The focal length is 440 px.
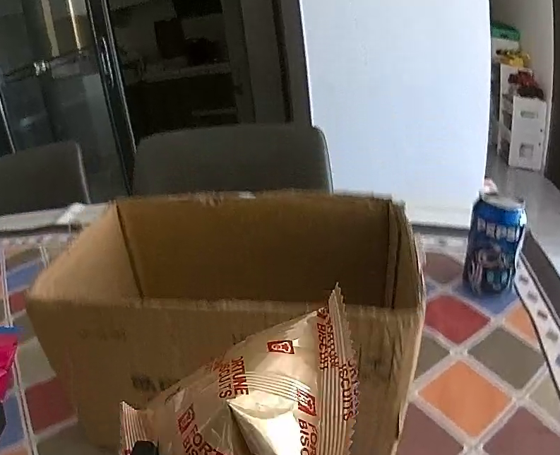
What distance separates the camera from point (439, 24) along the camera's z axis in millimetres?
1217

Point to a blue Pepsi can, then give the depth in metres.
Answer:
(494,248), 0.422 metres

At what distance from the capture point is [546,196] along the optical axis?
268.9 cm

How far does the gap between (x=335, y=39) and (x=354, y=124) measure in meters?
0.292

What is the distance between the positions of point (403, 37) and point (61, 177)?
1070 mm

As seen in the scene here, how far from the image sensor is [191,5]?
127.32 inches

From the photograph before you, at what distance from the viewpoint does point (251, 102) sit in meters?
1.681

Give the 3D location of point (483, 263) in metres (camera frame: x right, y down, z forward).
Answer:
(0.220, 0.028, 0.436)

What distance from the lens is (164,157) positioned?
2.637 ft

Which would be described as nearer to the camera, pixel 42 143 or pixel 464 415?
pixel 464 415

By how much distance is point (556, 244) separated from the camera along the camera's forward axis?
6.847 ft

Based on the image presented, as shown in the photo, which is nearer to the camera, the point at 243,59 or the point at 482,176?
the point at 482,176

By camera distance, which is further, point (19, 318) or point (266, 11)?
point (266, 11)

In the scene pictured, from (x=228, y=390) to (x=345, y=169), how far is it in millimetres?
1434

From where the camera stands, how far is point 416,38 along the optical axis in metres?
1.254

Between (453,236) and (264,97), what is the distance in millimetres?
1198

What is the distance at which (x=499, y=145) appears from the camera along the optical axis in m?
3.420

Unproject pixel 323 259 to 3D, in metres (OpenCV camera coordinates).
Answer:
(0.034, 0.025, 0.347)
